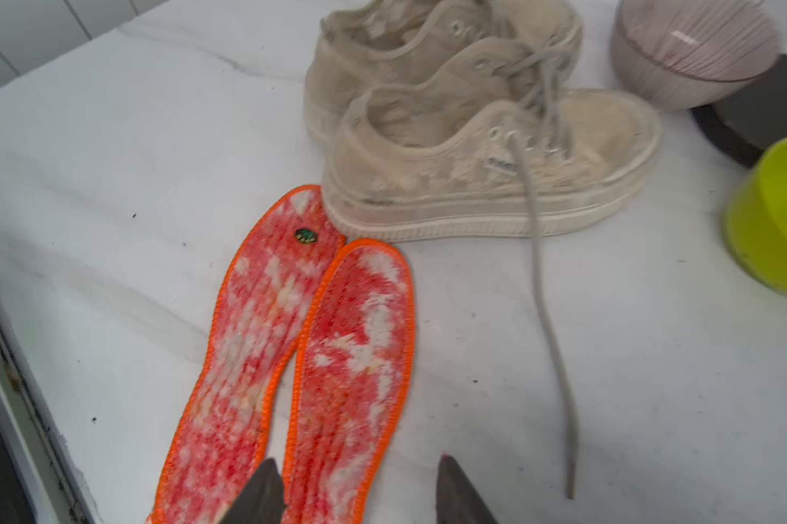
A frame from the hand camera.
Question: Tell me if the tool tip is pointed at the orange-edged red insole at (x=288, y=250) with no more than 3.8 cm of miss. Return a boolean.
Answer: false

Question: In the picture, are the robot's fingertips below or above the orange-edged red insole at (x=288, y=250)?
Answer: below

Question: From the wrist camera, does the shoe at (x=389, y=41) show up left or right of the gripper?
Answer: right

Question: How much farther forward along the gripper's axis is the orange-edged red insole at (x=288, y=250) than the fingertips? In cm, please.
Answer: around 18.9 cm

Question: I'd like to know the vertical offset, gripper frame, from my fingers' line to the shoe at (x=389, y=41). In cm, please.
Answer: up by 11.2 cm

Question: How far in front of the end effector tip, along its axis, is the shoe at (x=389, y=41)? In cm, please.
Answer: around 26.3 cm

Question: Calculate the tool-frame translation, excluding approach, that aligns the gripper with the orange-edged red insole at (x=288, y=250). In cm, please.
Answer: left by 5.3 cm, down by 2.1 cm

